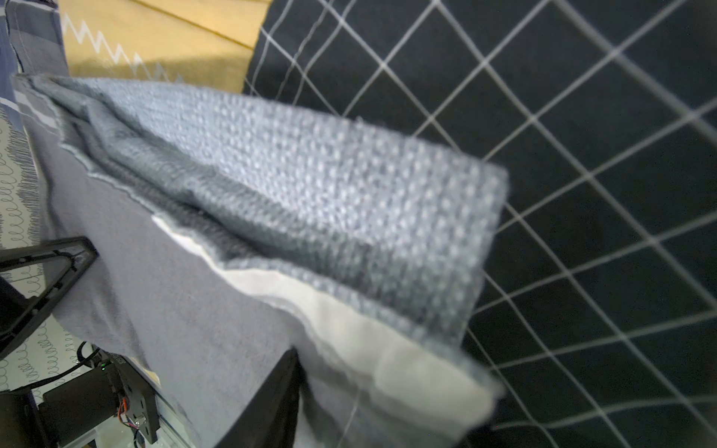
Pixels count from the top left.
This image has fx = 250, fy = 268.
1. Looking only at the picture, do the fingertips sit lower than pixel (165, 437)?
No
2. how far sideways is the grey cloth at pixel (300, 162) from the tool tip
Left 1.3 cm
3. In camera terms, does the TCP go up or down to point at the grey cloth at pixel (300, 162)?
Up
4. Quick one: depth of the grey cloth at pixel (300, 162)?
5.7 cm
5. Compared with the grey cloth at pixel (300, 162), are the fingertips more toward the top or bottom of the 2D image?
Bottom
